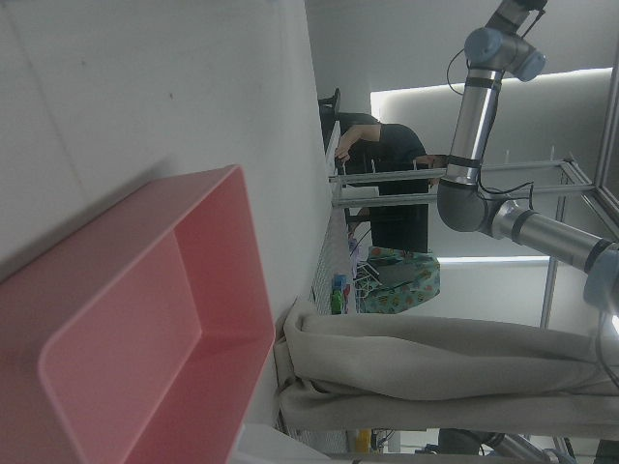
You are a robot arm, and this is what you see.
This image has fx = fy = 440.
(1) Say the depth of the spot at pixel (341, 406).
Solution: around 88.7 cm
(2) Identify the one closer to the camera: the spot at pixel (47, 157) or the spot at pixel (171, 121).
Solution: the spot at pixel (47, 157)
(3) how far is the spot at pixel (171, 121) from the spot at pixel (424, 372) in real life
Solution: around 64.0 cm
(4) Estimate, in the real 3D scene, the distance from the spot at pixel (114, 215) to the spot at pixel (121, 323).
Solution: around 11.0 cm
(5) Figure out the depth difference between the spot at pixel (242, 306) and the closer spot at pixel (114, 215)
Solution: around 16.8 cm
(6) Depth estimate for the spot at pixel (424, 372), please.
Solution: around 85.5 cm
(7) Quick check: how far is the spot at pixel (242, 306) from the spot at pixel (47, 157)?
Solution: around 29.2 cm
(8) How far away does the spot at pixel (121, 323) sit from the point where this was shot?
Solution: around 43.7 cm
